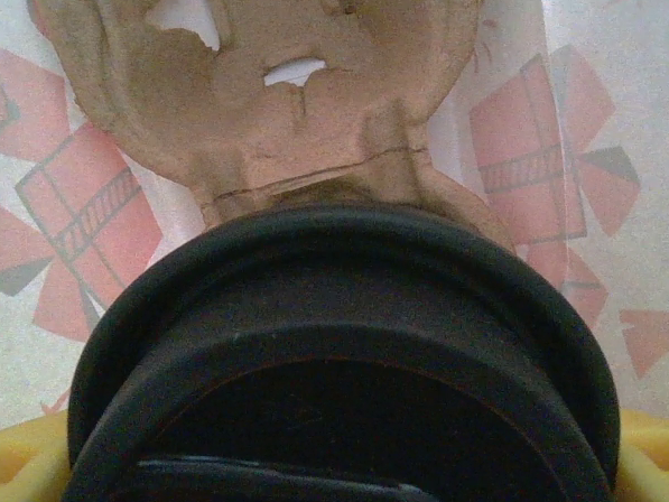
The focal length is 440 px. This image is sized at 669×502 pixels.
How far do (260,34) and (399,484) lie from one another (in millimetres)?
123

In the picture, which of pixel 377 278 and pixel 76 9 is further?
pixel 76 9

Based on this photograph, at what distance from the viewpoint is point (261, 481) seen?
60 mm

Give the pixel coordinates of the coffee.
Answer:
(337, 360)

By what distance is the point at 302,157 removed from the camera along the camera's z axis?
12.7cm

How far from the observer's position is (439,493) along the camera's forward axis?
6.4cm

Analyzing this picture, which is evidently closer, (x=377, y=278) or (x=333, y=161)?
(x=377, y=278)

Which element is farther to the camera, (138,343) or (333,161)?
(333,161)

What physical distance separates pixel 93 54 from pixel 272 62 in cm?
5.0

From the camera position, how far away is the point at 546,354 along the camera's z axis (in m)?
0.073

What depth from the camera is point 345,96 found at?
130mm

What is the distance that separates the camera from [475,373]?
0.181ft

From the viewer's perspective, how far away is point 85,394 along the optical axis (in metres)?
0.069

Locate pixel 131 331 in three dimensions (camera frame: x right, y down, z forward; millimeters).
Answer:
(-32, 13, 68)

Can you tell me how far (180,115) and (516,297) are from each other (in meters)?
0.107

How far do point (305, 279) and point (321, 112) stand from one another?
8.1 cm

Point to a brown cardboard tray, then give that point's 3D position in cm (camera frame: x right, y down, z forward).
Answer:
(270,80), at (-2.0, -5.3, 13.4)

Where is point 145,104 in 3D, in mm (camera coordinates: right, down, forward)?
(-55, -42, 125)

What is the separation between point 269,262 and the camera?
6.6 cm
